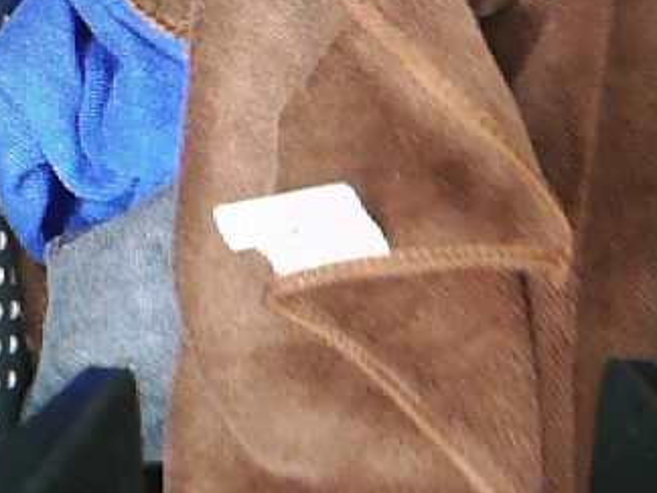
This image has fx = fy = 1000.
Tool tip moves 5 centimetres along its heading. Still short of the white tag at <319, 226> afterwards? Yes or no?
Yes
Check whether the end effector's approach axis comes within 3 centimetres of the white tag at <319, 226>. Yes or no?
Yes
